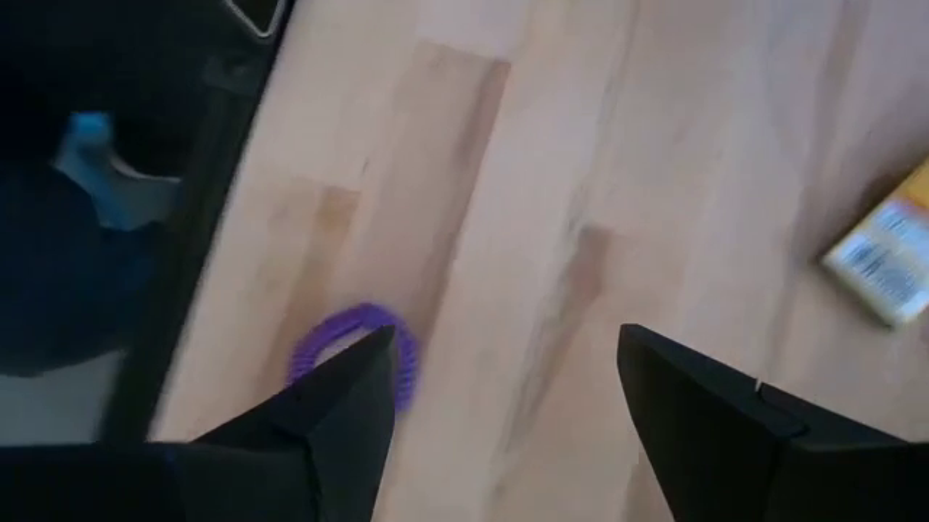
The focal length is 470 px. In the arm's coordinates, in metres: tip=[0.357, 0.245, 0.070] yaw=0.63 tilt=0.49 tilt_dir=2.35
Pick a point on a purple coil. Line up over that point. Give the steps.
Purple coil: at (366, 316)
Going straight down, the gripper lands at: (515, 333)
Error right in the image ≈ -0.057 m
Error up in the image ≈ 0.005 m
Image right, in the arm's axes = (cos(yaw), sin(yaw)) = (cos(0.63), sin(0.63)) = (0.808, 0.589)
Image up, in the arm's axes = (-sin(yaw), cos(yaw)) = (-0.589, 0.808)
Move = error right · image right + error up · image up = -0.057 · (0.808, 0.589) + 0.005 · (-0.589, 0.808) = (-0.049, -0.030) m
New position = tip + move = (0.357, 0.245) + (-0.049, -0.030) = (0.308, 0.215) m
Distance to move = √((-0.049)² + (-0.030)²) = 0.057 m
Lined up already (within 0.02 m)? 0.057 ≥ 0.02, so no
